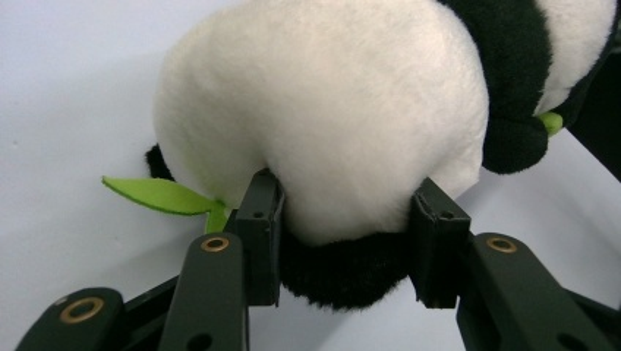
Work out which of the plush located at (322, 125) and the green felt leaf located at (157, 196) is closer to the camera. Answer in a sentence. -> Comparing the plush located at (322, 125) and the green felt leaf located at (157, 196), the smaller distance from the camera belongs to the plush.
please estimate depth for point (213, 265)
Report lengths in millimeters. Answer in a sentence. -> The z-distance from the camera to point (213, 265) is 62 millimeters.
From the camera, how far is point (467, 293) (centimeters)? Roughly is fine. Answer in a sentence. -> Point (467, 293) is at a depth of 7 centimeters.
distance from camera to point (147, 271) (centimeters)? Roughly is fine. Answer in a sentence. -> Point (147, 271) lies at roughly 13 centimeters from the camera.
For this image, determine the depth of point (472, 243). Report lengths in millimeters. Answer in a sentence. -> Point (472, 243) appears at a camera distance of 69 millimeters.
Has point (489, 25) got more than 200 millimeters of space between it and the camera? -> nope
